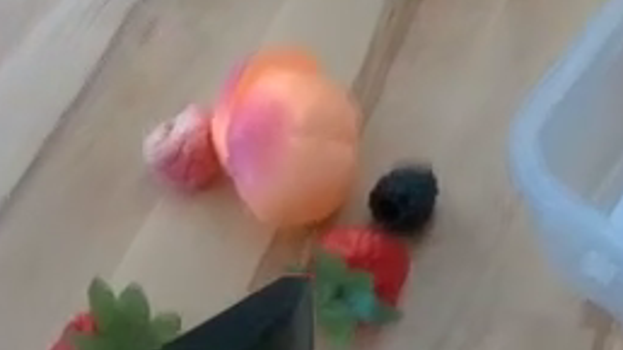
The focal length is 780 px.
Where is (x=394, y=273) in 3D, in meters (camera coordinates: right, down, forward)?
(0.028, 0.033, 0.260)

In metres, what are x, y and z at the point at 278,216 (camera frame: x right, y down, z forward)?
(-0.010, 0.014, 0.277)

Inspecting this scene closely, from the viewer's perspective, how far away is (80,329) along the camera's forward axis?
0.813 ft

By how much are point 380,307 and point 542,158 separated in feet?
0.23

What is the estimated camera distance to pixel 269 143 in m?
0.27

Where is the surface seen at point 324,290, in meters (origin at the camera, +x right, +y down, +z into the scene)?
(0.005, 0.038, 0.258)

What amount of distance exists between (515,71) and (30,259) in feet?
0.66

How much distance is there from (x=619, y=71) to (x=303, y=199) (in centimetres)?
14.3

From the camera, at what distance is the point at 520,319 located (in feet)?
0.86

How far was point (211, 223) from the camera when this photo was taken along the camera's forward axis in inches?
11.56

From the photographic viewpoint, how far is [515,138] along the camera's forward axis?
0.743ft

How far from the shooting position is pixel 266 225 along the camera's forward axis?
0.960 feet

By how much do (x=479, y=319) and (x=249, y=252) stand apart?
85 mm

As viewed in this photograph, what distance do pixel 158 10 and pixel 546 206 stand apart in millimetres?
208

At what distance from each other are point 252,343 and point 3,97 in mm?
273

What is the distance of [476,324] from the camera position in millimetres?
264

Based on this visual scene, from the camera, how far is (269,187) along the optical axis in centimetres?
27.2

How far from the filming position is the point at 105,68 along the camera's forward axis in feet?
1.10
